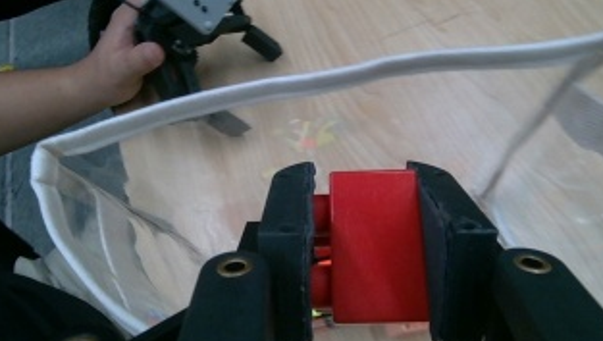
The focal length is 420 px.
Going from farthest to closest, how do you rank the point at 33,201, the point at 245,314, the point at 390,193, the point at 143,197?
the point at 33,201
the point at 143,197
the point at 390,193
the point at 245,314

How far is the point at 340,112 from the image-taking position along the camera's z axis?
402 mm

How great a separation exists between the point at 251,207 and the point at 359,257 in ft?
0.935

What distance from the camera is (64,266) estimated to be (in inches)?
17.55

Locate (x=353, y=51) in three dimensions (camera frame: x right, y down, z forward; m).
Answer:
(0.055, -0.125, 0.435)

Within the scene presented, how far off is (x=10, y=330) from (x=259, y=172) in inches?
9.50

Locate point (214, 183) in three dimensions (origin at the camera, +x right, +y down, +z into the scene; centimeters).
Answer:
(-7.8, 1.2, 38.6)

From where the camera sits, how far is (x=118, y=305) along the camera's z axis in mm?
141

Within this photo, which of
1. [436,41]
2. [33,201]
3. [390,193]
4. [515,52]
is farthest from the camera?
[33,201]

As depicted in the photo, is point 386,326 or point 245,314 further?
point 386,326

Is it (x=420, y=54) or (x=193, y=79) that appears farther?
(x=193, y=79)

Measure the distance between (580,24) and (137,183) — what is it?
0.467 metres

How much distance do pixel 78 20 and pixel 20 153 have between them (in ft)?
1.692

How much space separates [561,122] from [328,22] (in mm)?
317

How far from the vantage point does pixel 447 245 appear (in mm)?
73

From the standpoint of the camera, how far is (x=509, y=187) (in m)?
0.342

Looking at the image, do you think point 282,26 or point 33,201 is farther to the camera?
point 33,201

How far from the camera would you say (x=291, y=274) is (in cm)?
7.5

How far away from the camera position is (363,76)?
0.157m

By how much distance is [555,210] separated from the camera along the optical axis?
327 millimetres

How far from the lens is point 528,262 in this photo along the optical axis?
6.9 cm

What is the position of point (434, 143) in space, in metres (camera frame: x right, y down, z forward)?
(0.120, -0.024, 0.371)

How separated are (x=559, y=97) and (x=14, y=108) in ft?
1.385
